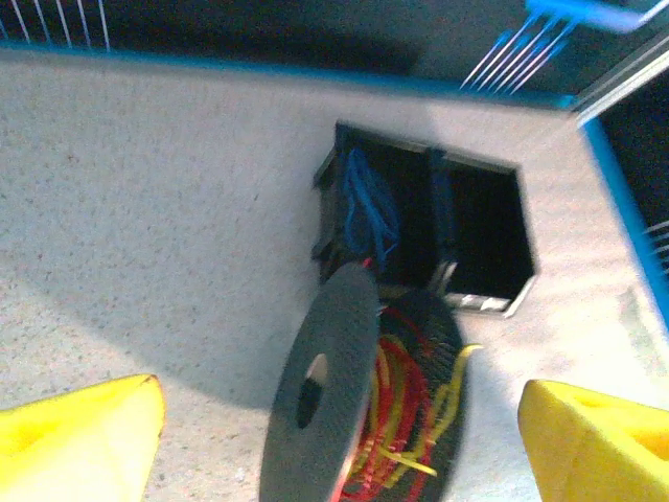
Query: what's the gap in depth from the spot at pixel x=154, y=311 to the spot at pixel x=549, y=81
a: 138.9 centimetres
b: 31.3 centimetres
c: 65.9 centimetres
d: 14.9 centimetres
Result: b
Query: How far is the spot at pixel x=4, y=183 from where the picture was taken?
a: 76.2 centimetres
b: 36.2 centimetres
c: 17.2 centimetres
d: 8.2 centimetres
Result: b
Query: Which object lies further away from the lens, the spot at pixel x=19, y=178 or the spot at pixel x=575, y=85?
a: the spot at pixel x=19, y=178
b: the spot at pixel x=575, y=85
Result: b
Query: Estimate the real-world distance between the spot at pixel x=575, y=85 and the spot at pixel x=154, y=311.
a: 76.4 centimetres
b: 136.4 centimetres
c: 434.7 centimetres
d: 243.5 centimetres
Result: a
